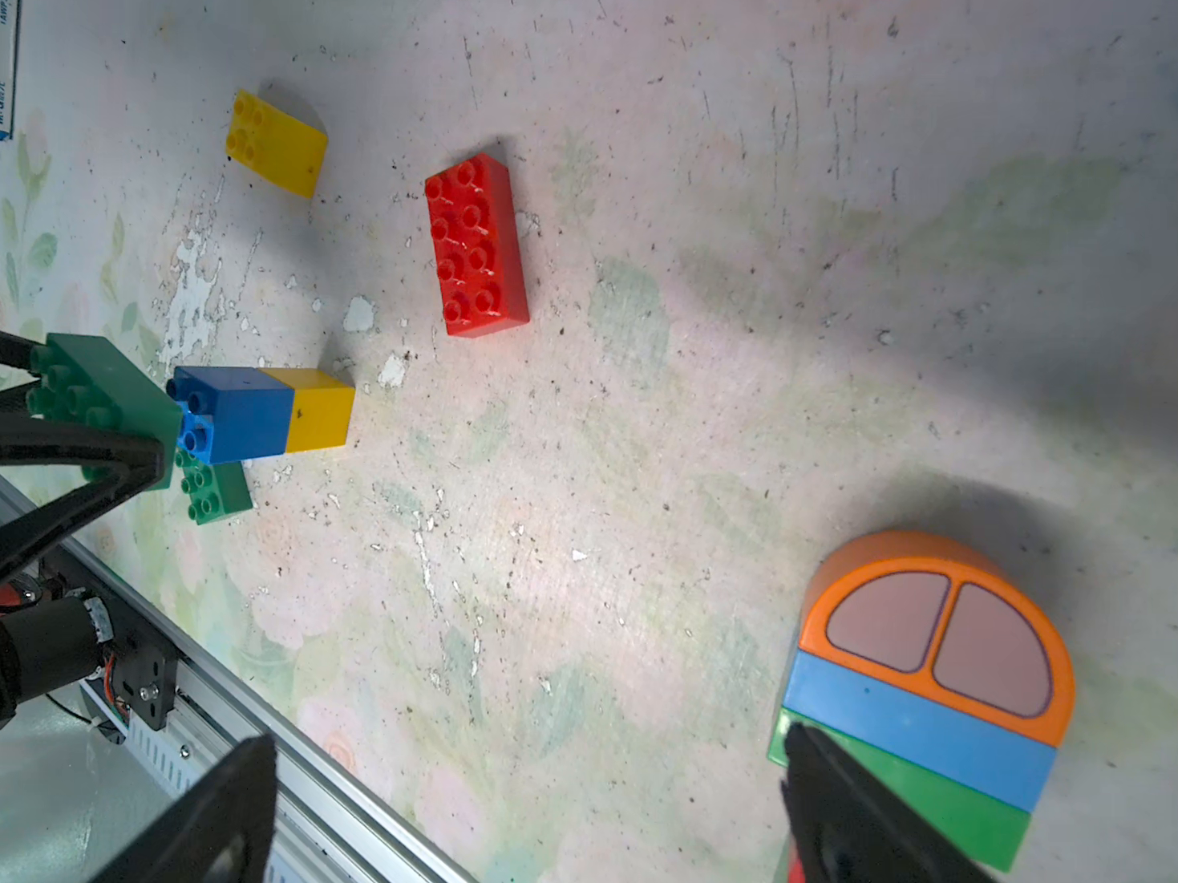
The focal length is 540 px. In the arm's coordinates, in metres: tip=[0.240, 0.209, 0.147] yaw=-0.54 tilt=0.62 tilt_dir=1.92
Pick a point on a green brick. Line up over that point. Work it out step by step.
Green brick: pixel (977, 821)
Spot straight below the gripper: (690, 554)
Error right in the image ≈ 0.086 m
Error up in the image ≈ -0.051 m
Image right, in the arm's axes = (cos(yaw), sin(yaw)) = (cos(-0.54), sin(-0.54)) = (0.858, -0.514)
Image up, in the arm's axes = (-sin(yaw), cos(yaw)) = (0.514, 0.858)
Move = error right × image right + error up × image up = 0.086 × (0.858, -0.514) + (-0.051) × (0.514, 0.858) = (0.048, -0.088) m
Goal = tip + move = (0.240, 0.209) + (0.048, -0.088) = (0.288, 0.121) m
Distance to move = √(0.048² + (-0.088)²) = 0.100 m
Lined up to begin with (within 0.02 m)? 0.100 ≥ 0.02, so no
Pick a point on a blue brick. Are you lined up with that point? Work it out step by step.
Blue brick: pixel (913, 727)
Spot straight below the gripper: (690, 554)
Error right in the image ≈ 0.070 m
Error up in the image ≈ -0.030 m
Image right, in the arm's axes = (cos(yaw), sin(yaw)) = (cos(-0.54), sin(-0.54)) = (0.858, -0.514)
Image up, in the arm's axes = (-sin(yaw), cos(yaw)) = (0.514, 0.858)
Move = error right × image right + error up × image up = 0.070 × (0.858, -0.514) + (-0.030) × (0.514, 0.858) = (0.045, -0.062) m
Goal = tip + move = (0.240, 0.209) + (0.045, -0.062) = (0.285, 0.147) m
Distance to move = √(0.045² + (-0.062)²) = 0.077 m
Lined up (within 0.02 m)? 0.077 ≥ 0.02, so no
